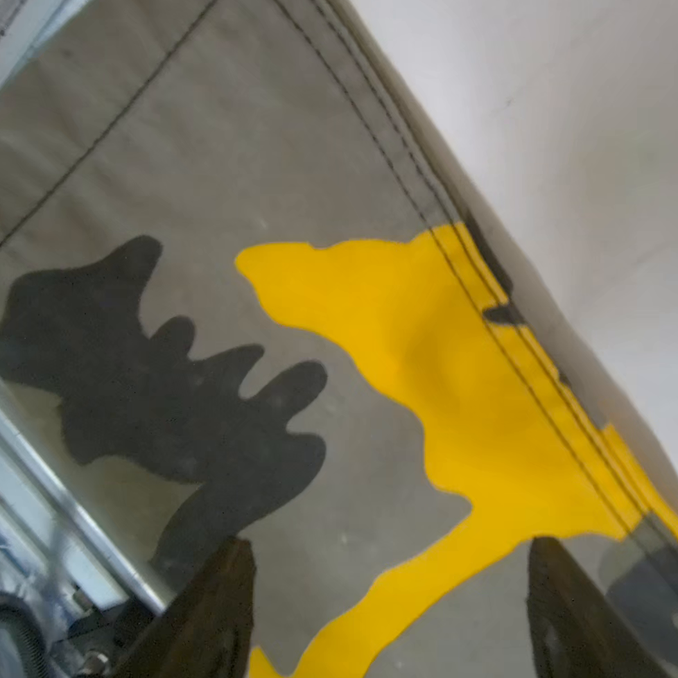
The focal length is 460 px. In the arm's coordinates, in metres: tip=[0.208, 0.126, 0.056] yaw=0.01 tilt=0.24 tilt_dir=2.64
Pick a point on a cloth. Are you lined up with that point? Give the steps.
Cloth: pixel (196, 174)
Spot straight below the gripper: (420, 421)
Gap right in the image ≈ -0.062 m
Gap up in the image ≈ 0.068 m
Image right, in the arm's axes = (cos(yaw), sin(yaw)) = (cos(0.01), sin(0.01)) = (1.000, 0.010)
Image up, in the arm's axes = (-sin(yaw), cos(yaw)) = (-0.010, 1.000)
Move = gap right × image right + gap up × image up = -0.062 × (1.000, 0.010) + 0.068 × (-0.010, 1.000) = (-0.063, 0.067) m
Target = tip + move = (0.208, 0.126) + (-0.063, 0.067) = (0.145, 0.193) m
Length of the move = √((-0.063)² + 0.067²) = 0.092 m
Lined up (within 0.02 m)? 0.092 ≥ 0.02, so no
